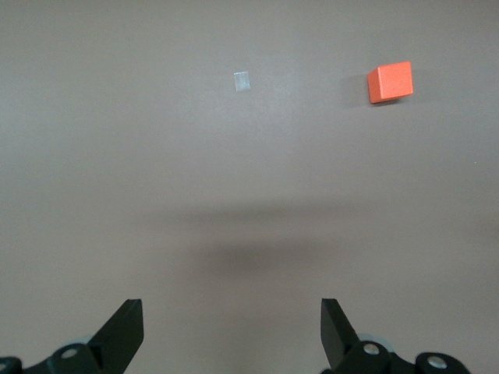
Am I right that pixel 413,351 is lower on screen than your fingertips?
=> Yes.
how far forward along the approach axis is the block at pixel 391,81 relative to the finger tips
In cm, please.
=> Roughly 30.7 cm.
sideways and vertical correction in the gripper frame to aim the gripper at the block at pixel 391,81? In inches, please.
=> Go 8.6 in to the right and 7.9 in up.
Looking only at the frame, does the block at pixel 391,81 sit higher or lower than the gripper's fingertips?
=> The block at pixel 391,81 is higher in the frame.
